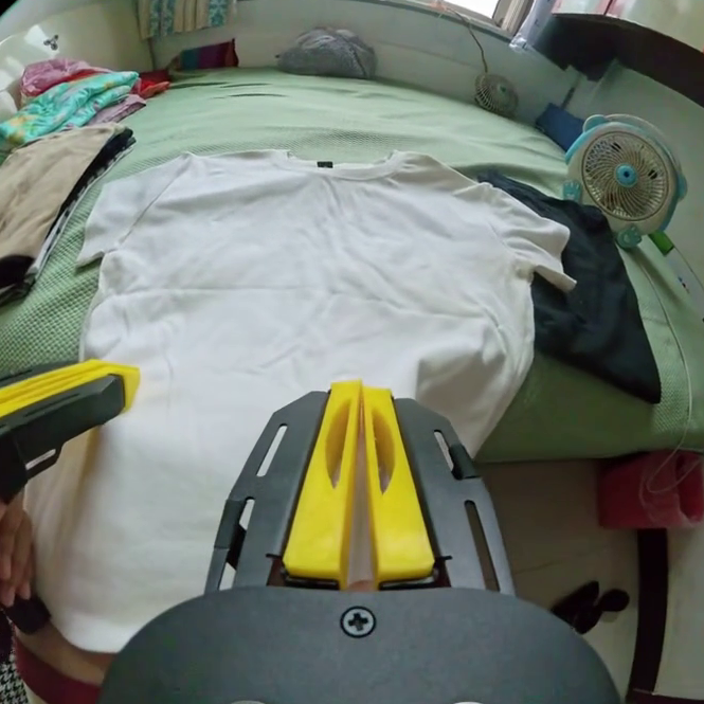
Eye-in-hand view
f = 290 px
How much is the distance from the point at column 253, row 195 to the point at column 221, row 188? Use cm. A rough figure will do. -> 5 cm
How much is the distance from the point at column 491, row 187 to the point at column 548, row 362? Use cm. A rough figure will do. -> 29 cm
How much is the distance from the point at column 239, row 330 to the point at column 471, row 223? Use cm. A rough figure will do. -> 32 cm
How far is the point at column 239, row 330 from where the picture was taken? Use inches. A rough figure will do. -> 10 in
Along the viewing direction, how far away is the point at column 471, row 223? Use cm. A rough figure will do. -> 36 cm
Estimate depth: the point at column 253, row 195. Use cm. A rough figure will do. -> 34 cm
